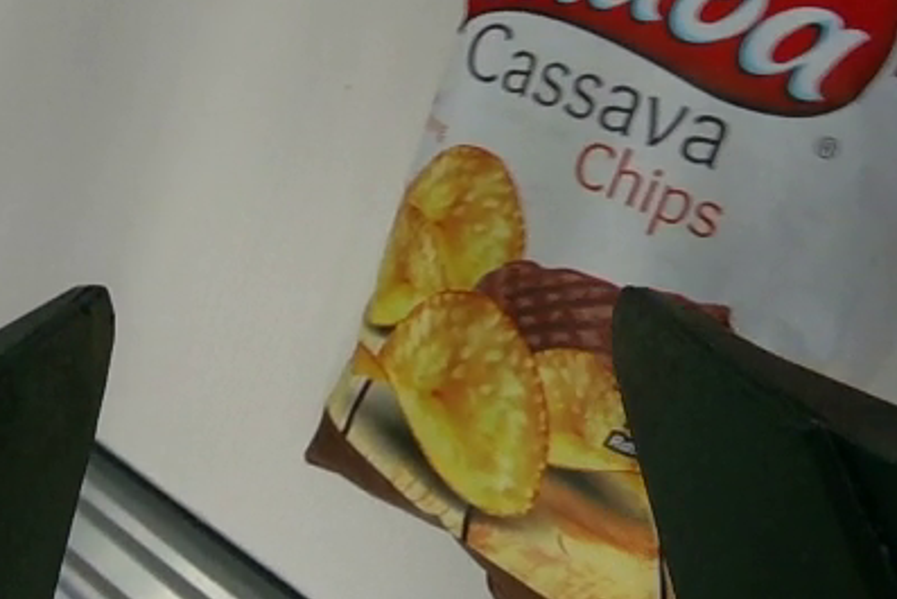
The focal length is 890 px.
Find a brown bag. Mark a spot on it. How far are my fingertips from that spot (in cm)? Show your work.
Where the fingertips would meet: pixel (357, 308), depth ≈ 14.9 cm
Brown bag: pixel (703, 71), depth ≈ 23.0 cm
Forward = object depth − fingertip depth = 23.0 − 14.9 = 8.1 cm
Right of the fingertips ≈ 8.9 cm
Down from the fingertips ≈ -5.1 cm
Distance = √(forward² + right² + down²) = √(8.1² + 8.9² + (-5.1)²) = 13.1 cm
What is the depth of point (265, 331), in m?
0.403
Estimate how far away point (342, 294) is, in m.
0.383
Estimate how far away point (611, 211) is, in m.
0.242
